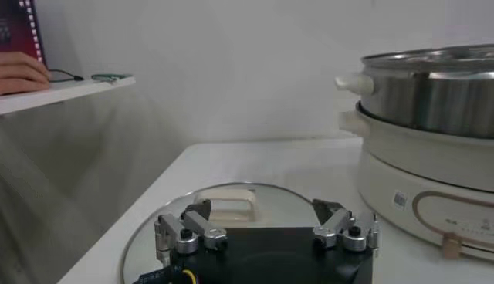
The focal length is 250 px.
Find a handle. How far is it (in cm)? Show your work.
Location: (356, 82)
Edges: (335, 78), (374, 87)
Size in pixels = √((374 - 335)² + (87 - 78)²) = 40 px
True size ≈ 5.3 cm
Distance from the camera = focal length × true size / size in pixels = 250 × 5.3 / 40 = 33.1 cm
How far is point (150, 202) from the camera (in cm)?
45.6
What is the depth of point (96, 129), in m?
0.771
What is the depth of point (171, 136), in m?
0.752
